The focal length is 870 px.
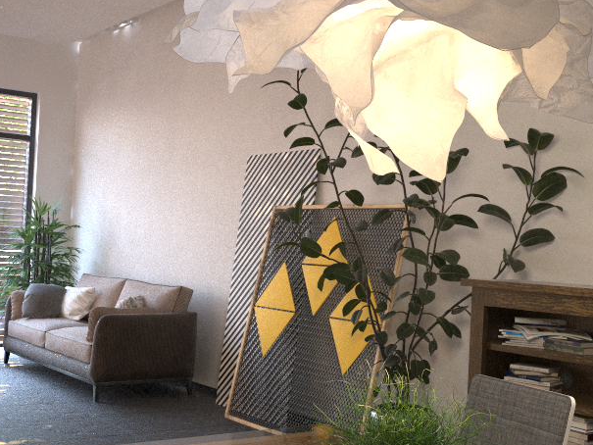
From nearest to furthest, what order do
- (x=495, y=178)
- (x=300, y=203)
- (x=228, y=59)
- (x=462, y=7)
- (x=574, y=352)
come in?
(x=462, y=7) → (x=228, y=59) → (x=574, y=352) → (x=495, y=178) → (x=300, y=203)

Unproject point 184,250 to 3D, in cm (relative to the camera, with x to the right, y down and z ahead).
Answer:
(-102, 26, 789)

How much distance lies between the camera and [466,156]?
15.7ft

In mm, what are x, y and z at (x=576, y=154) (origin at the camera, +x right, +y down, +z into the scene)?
(1471, -357, 4610)

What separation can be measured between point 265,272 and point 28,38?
178 inches

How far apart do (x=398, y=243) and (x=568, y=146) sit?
3.45ft

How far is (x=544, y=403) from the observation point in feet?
8.21

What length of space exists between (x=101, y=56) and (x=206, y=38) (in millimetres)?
8033

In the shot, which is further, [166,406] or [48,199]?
[48,199]

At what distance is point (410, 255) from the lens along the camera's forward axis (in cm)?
461

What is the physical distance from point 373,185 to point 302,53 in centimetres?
387

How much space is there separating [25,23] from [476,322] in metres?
6.12

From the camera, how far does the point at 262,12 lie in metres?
1.77

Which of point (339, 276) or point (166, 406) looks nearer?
point (339, 276)

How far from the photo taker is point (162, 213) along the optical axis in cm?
828

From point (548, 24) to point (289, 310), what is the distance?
4.83 metres

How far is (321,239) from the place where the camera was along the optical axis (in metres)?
6.09

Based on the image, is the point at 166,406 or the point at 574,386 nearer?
the point at 574,386

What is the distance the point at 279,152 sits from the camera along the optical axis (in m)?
6.77

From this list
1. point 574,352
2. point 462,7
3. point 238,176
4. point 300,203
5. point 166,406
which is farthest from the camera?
point 238,176

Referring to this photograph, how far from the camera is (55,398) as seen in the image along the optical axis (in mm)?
6808

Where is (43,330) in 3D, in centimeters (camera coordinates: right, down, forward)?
(-226, 97, 769)

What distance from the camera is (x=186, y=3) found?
5.96ft
